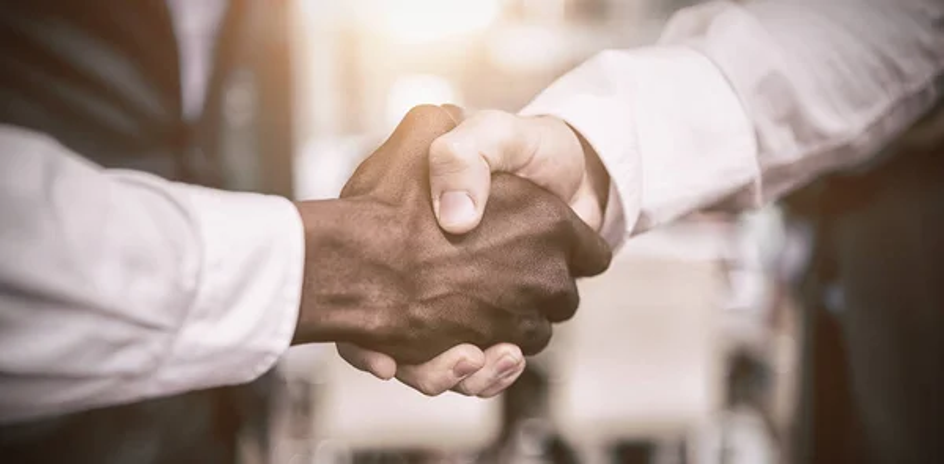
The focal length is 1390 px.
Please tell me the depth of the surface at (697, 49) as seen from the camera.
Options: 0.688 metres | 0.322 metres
0.688 metres
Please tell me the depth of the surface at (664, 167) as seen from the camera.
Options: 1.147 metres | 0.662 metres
0.662 metres
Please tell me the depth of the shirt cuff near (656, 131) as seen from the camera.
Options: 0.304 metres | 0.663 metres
0.663 metres
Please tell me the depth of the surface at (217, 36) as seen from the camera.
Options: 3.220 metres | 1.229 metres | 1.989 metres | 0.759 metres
0.759 metres
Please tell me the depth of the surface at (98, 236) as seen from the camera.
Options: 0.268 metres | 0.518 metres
0.518 metres
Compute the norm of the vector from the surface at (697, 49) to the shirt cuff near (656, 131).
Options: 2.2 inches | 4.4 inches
2.2 inches
